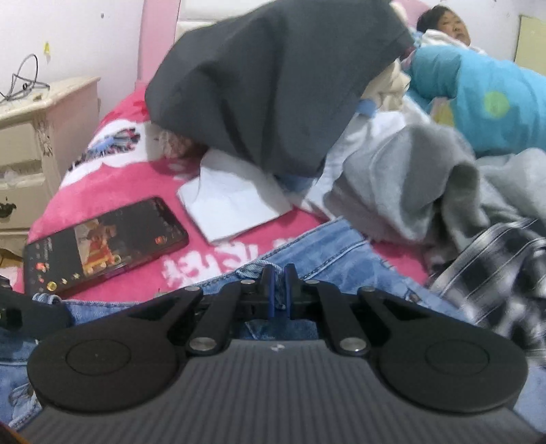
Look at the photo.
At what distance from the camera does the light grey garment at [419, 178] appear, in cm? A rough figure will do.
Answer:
21 cm
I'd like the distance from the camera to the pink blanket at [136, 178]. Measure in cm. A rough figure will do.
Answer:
27 cm
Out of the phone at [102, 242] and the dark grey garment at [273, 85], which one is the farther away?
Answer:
The dark grey garment
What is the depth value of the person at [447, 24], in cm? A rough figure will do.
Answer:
64 cm
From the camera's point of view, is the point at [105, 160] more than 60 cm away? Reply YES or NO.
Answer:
NO
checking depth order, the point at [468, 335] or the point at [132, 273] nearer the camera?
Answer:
The point at [468, 335]
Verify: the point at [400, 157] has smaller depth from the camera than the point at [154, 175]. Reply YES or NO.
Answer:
YES
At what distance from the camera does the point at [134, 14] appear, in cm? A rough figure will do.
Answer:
57 cm
